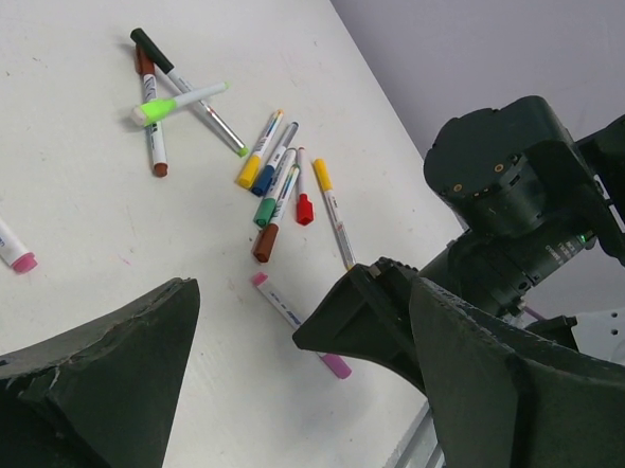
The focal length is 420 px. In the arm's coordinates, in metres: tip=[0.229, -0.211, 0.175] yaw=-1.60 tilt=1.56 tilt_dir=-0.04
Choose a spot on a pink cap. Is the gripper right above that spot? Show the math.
Pink cap: pixel (27, 262)
Going straight down, the gripper lands at: (122, 391)
Offset right in the image ≈ -0.074 m
Offset up in the image ≈ 0.050 m
Image right, in the arm's axes = (cos(yaw), sin(yaw)) = (cos(-1.60), sin(-1.60)) = (-0.029, -1.000)
Image up, in the arm's axes = (-sin(yaw), cos(yaw)) = (1.000, -0.029)
Move = offset right × image right + offset up × image up = -0.074 × (-0.029, -1.000) + 0.050 × (1.000, -0.029) = (0.052, 0.073) m
New position = tip + move = (0.229, -0.211) + (0.052, 0.073) = (0.281, -0.138) m
Length of the move = √(0.052² + 0.073²) = 0.090 m
Lined up (within 0.02 m)? 0.090 ≥ 0.02, so no
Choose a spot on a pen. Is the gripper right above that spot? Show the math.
Pen: pixel (139, 36)
Going straight down, the gripper lands at: (122, 391)
Offset right in the image ≈ -0.081 m, after correcting for the viewing angle (in raw pixels, the point is right of the landing spot)
Offset up in the image ≈ 0.271 m
Image right, in the arm's axes = (cos(yaw), sin(yaw)) = (cos(-1.60), sin(-1.60)) = (-0.029, -1.000)
Image up, in the arm's axes = (-sin(yaw), cos(yaw)) = (1.000, -0.029)
Move = offset right × image right + offset up × image up = -0.081 × (-0.029, -1.000) + 0.271 × (1.000, -0.029) = (0.273, 0.073) m
New position = tip + move = (0.229, -0.211) + (0.273, 0.073) = (0.502, -0.138) m
Length of the move = √(0.273² + 0.073²) = 0.283 m
Lined up (within 0.02 m)? 0.283 ≥ 0.02, so no
